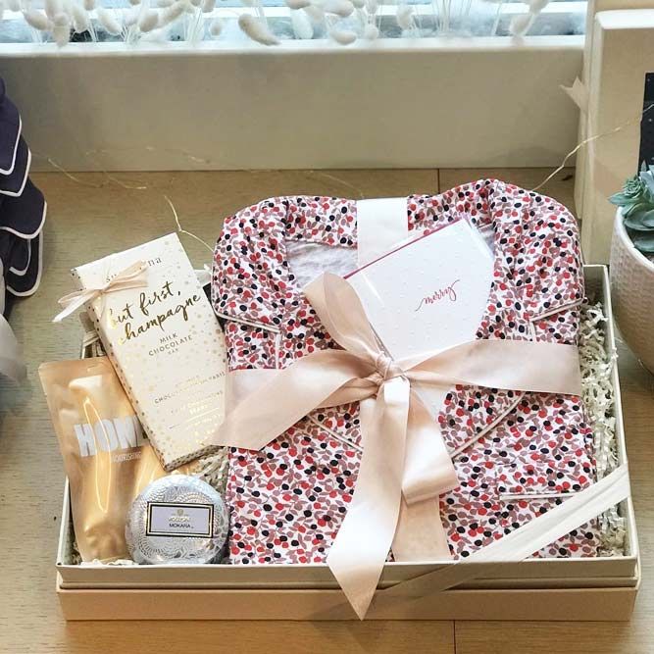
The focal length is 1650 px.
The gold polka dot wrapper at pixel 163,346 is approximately 7.8 centimetres in width.
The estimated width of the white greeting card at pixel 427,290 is 9.5 centimetres.
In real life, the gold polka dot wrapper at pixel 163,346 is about 15.1 centimetres long.
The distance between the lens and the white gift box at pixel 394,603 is 106.0 centimetres.
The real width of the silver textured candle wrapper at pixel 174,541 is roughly 6.7 centimetres.
